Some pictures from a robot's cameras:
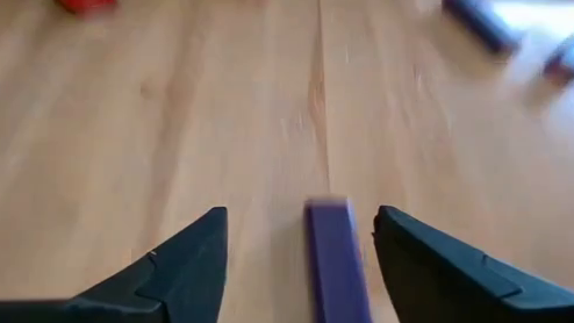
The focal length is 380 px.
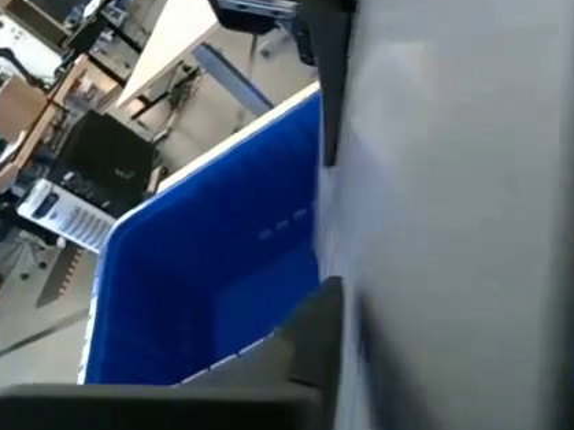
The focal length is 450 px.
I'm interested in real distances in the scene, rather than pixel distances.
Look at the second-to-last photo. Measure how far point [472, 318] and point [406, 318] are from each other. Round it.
3 cm
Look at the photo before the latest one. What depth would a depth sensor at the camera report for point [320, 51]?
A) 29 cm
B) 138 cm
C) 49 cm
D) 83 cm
A
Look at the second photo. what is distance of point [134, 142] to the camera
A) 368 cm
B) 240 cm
A
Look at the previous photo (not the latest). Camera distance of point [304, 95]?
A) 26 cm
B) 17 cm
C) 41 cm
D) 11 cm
A
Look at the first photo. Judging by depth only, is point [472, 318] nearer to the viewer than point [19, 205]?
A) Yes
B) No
A
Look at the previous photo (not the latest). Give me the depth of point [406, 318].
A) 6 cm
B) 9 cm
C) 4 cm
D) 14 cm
B
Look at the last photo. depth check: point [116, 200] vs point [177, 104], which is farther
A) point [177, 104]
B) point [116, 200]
A
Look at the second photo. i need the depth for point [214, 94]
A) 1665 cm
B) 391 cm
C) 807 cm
B
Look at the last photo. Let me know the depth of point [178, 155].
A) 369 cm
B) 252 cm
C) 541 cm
A
